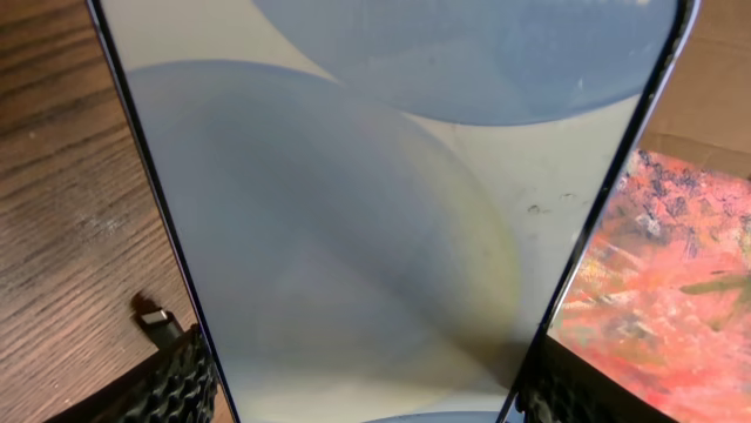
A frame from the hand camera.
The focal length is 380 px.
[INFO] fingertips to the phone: 5.9cm
